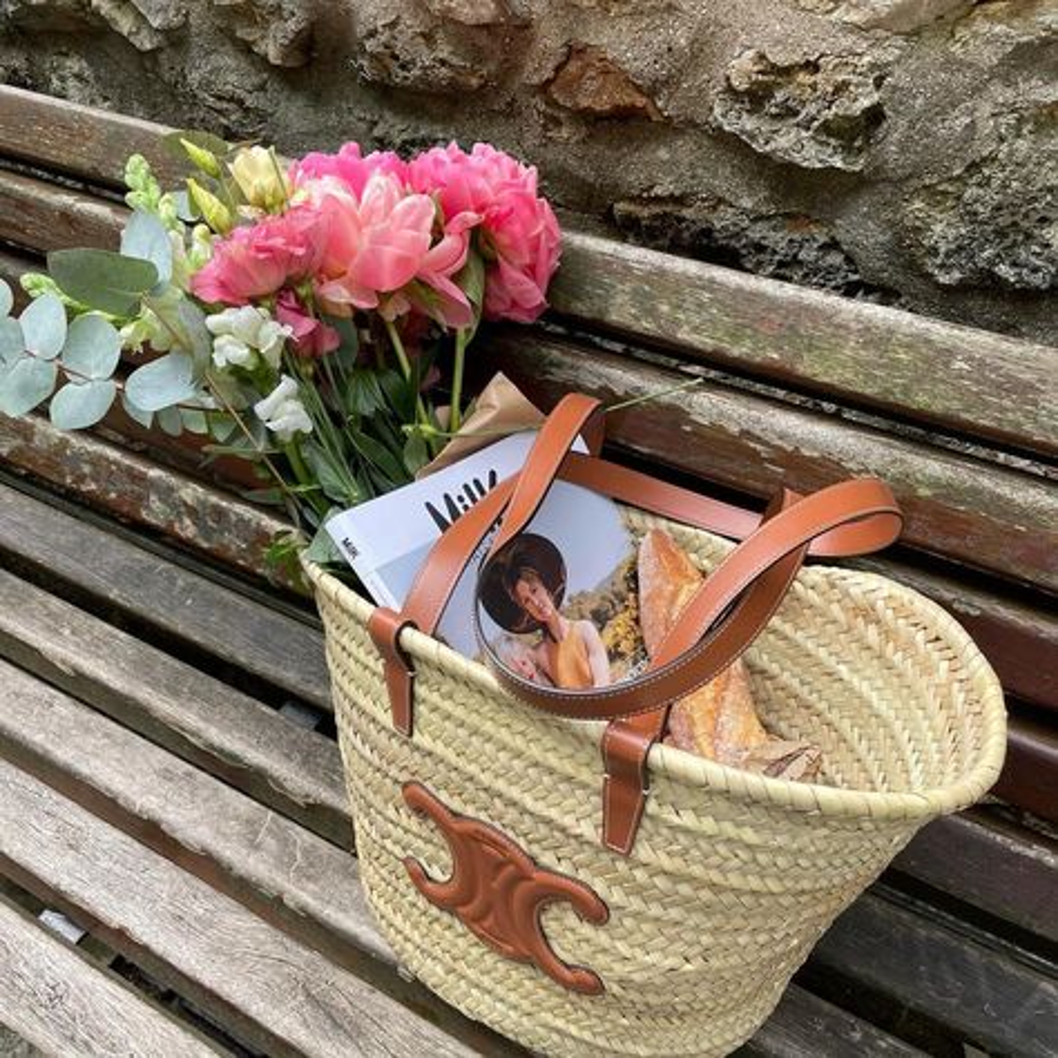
Operator: Say the depth of the magazine.
Robot: 110.8 cm
Operator: Range to the leather triomphe logo?
Robot: 105.6 cm
Operator: What depth would a depth sensor at the camera report for the crusty bread loaf?
Robot: 110.8 cm
Operator: I need to know which is nearer the camera, the spot at (878, 385) or the spot at (213, 739).
Robot: the spot at (878, 385)
